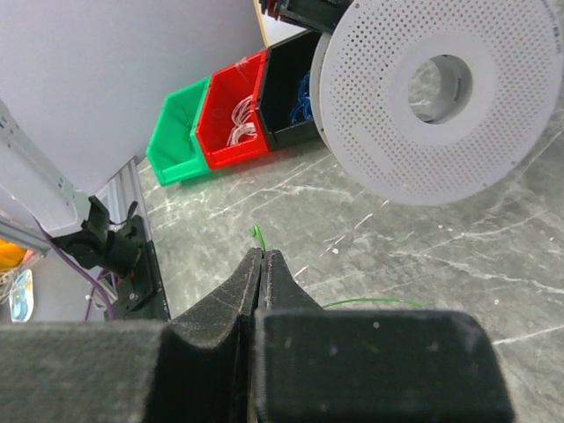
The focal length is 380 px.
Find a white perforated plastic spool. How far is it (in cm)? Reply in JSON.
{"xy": [426, 163], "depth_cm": 33.2}
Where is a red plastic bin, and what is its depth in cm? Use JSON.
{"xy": [236, 81], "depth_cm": 67.5}
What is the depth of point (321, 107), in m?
0.31
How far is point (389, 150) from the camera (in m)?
0.33
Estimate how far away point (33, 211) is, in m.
0.51
